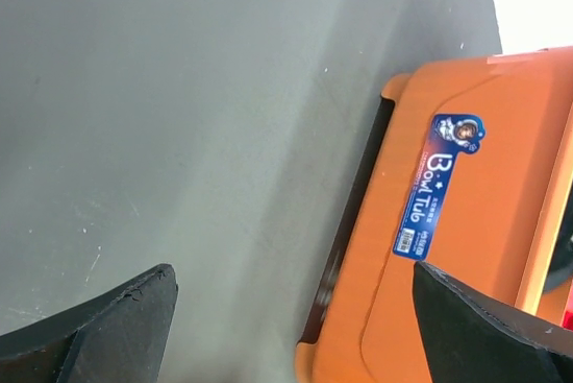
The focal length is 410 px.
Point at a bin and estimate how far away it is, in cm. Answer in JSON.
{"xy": [489, 130], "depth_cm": 29.7}
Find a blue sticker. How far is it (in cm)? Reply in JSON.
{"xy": [454, 135], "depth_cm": 31.4}
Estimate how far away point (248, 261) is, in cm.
29.1
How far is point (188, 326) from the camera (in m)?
0.26
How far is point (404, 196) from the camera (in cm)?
32.5
